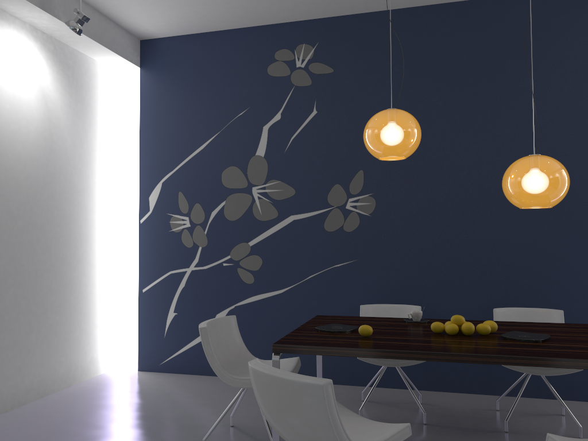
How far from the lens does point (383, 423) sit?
238cm

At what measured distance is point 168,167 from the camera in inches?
209

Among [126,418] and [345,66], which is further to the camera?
[345,66]

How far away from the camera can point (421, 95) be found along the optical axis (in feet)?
15.3

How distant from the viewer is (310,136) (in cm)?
491

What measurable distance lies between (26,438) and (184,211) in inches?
96.9

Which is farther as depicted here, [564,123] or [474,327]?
[564,123]

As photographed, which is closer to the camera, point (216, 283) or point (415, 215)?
point (415, 215)

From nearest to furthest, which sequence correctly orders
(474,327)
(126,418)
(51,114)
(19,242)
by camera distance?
1. (474,327)
2. (126,418)
3. (19,242)
4. (51,114)

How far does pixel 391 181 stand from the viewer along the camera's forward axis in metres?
4.69

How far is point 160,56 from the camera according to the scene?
538 centimetres

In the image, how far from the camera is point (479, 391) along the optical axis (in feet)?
14.5

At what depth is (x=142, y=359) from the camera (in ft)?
17.4

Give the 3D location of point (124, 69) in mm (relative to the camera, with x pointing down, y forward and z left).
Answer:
(-1624, 5488, 1829)

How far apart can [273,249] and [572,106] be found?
115 inches

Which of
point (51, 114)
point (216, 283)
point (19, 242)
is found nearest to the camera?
point (19, 242)

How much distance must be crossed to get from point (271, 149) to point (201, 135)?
0.77 m

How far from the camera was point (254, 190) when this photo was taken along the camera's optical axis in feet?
16.5

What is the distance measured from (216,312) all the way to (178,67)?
256 cm

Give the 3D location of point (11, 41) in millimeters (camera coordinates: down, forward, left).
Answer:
(-1456, 4144, 2297)

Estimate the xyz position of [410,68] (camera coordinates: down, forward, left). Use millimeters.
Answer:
(-1404, 4689, -1076)

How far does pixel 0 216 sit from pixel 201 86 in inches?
89.4

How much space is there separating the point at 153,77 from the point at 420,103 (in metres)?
2.78
